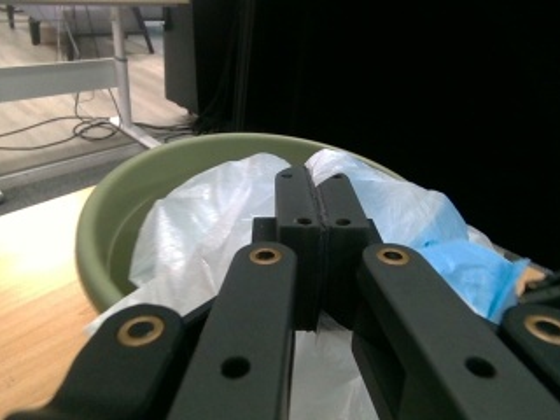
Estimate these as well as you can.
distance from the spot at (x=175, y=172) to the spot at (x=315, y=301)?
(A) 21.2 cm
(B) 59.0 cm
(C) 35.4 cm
A

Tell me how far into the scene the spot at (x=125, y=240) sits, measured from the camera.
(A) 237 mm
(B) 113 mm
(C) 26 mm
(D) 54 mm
A

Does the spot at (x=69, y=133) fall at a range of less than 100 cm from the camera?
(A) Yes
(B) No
B

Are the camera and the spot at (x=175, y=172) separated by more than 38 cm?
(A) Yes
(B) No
B

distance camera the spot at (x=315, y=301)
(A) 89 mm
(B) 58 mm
A

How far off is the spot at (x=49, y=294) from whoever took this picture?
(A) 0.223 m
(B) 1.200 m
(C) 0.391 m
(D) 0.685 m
C

